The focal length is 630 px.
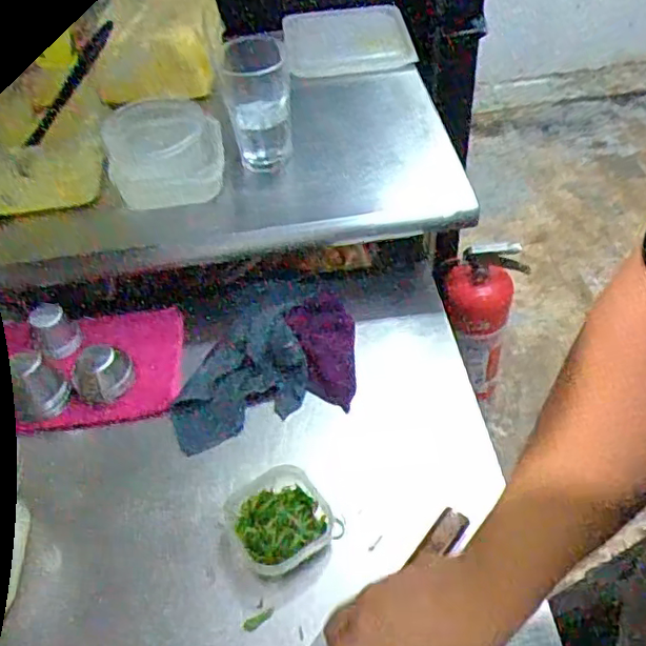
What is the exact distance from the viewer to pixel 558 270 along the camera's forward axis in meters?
1.715

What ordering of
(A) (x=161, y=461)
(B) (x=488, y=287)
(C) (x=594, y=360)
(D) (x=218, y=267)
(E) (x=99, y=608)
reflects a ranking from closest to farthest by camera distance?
(C) (x=594, y=360) → (E) (x=99, y=608) → (A) (x=161, y=461) → (D) (x=218, y=267) → (B) (x=488, y=287)

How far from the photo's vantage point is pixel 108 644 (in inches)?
20.55

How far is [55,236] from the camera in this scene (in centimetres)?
67.8

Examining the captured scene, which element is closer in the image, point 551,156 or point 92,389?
point 92,389

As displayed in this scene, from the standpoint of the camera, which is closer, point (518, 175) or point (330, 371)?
point (330, 371)

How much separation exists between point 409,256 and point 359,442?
30.0cm

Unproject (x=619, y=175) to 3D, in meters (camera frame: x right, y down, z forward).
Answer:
(0.923, -0.461, 1.975)

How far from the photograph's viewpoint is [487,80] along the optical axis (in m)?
2.062

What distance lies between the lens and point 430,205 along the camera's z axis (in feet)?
2.358

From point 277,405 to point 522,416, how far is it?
38.29 inches

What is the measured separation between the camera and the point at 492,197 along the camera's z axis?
1.921m

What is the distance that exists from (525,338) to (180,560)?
1.219m

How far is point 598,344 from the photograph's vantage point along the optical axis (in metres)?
0.382

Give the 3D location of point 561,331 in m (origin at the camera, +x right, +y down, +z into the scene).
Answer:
(0.602, 0.023, 1.601)

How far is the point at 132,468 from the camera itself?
624 mm

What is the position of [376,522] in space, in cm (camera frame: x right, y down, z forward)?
(4.8, 18.1, 57.5)

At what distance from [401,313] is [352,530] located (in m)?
0.282

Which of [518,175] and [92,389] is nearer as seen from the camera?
[92,389]

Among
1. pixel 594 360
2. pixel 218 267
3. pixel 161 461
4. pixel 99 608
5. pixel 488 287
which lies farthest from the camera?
pixel 488 287

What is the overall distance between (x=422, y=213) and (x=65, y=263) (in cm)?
39.4

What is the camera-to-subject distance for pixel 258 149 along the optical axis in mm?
752

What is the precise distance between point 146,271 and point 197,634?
36.8 centimetres
